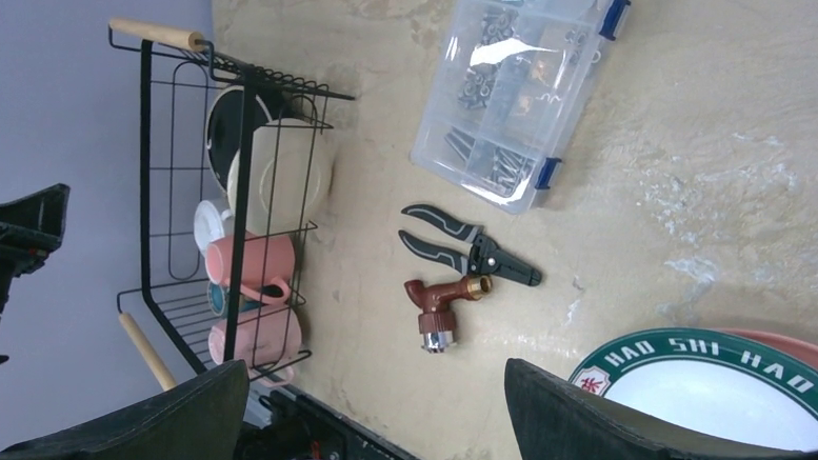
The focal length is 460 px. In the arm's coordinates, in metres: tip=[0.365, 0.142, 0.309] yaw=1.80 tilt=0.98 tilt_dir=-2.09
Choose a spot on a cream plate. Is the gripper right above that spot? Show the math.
Cream plate: at (283, 171)
Going straight down, the gripper lands at: (655, 262)
Gap right in the picture ≈ -0.368 m
Gap up in the picture ≈ 0.077 m
Picture right, in the arm's axes = (cos(yaw), sin(yaw)) = (cos(1.80), sin(1.80)) = (-0.227, 0.974)
Picture up, in the arm's axes = (-sin(yaw), cos(yaw)) = (-0.974, -0.227)
Move = gap right · picture right + gap up · picture up = -0.368 · (-0.227, 0.974) + 0.077 · (-0.974, -0.227) = (0.009, -0.376) m
Target = tip + move = (0.365, 0.142) + (0.009, -0.376) = (0.374, -0.234) m
Length of the move = √(0.009² + (-0.376)²) = 0.376 m
Lined up (within 0.02 m)? 0.376 ≥ 0.02, so no
